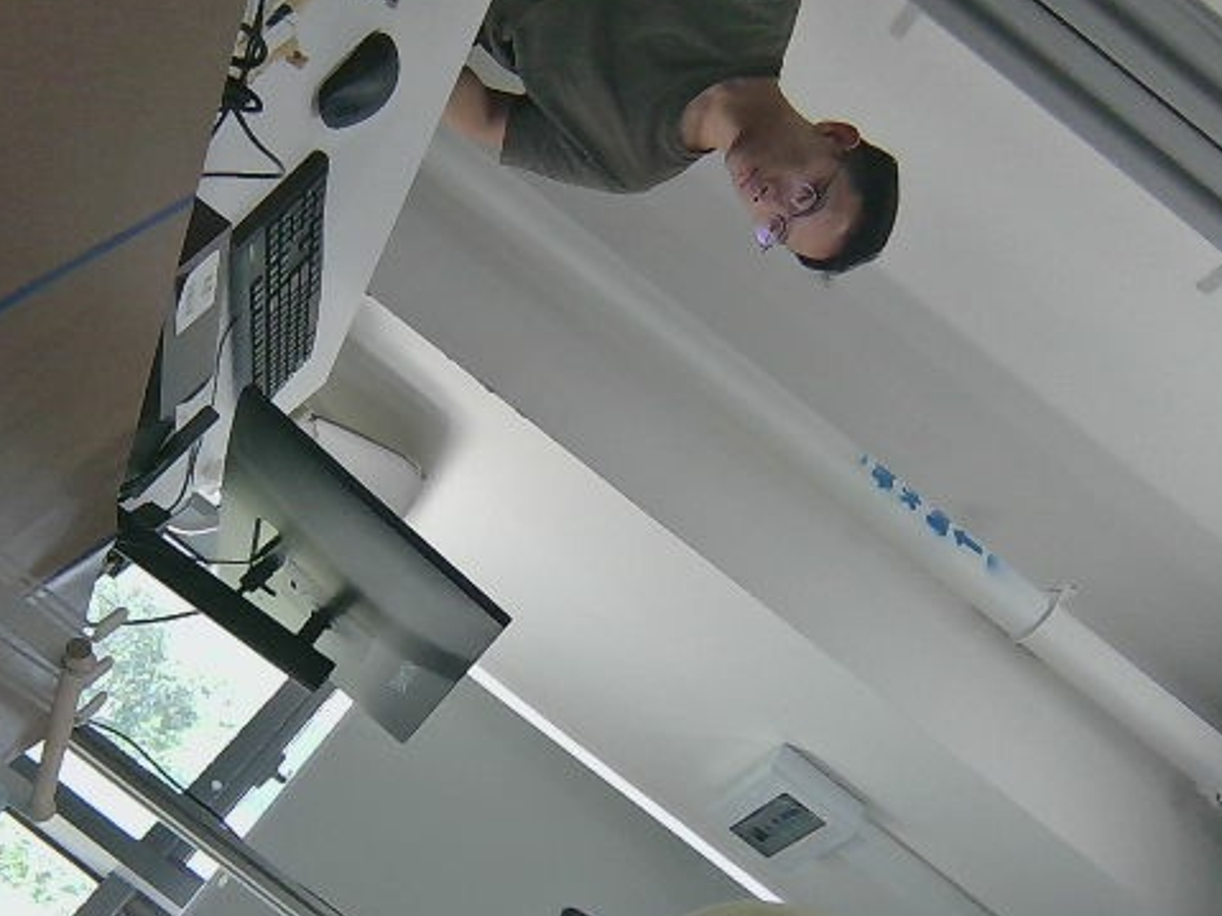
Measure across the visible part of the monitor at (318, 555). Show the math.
Real size ≈ 30.8 cm
Opposite edges: (226, 472), (455, 680)
Apparent size = √((455 − 226)² + (680 − 472)²) = 309 px
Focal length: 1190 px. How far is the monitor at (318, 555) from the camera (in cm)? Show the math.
Depth = focal length × real size / apparent size = 1190 × 30.8 / 309 = 118.6 cm
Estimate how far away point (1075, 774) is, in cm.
253.7
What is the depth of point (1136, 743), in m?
2.635
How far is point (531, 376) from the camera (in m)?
2.480
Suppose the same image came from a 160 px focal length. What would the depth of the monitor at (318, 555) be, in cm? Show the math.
Depth = focal length × real size / apparent size = 160 × 30.8 / 309 = 15.9 cm
